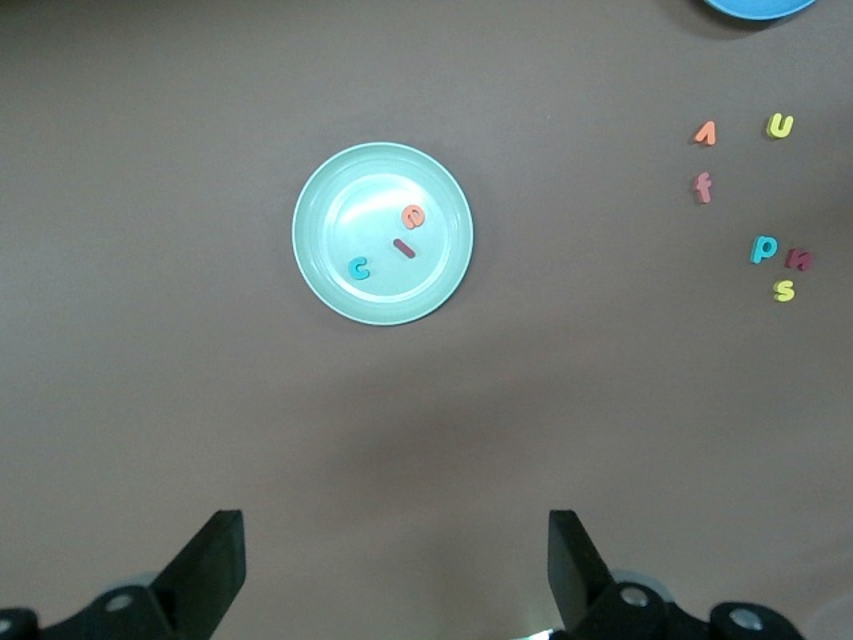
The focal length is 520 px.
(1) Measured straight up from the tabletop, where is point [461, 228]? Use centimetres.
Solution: 1.8 centimeters
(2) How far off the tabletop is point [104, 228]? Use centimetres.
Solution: 0.0 centimeters
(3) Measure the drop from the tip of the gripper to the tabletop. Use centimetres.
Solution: 44.6 centimeters
